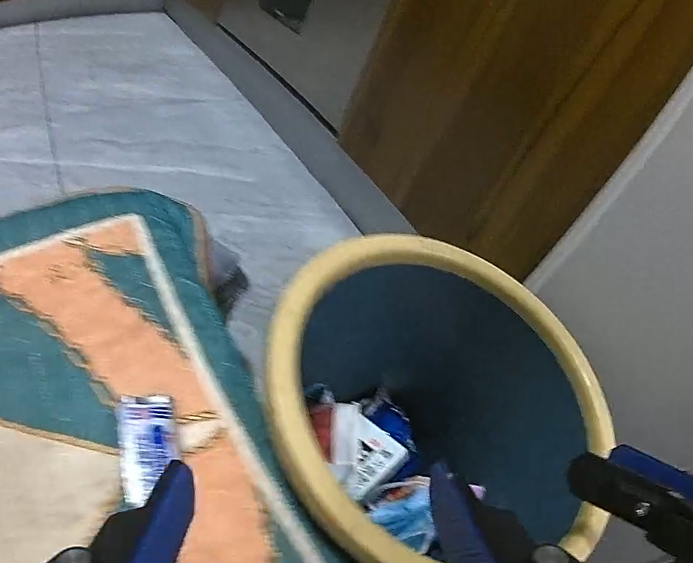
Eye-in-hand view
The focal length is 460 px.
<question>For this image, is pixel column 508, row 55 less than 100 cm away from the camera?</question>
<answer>yep</answer>
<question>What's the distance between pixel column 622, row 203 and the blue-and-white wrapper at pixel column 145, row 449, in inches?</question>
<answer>~14.5 in</answer>
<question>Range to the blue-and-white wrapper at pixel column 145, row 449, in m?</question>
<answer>Somewhere near 0.189 m.</answer>
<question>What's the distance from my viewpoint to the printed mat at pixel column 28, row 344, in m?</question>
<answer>0.214 m from the camera.</answer>
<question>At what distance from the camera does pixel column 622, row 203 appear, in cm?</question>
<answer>About 31.8 cm from the camera.</answer>
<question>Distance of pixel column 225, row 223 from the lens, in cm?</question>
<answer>The camera is 68.2 cm from pixel column 225, row 223.</answer>
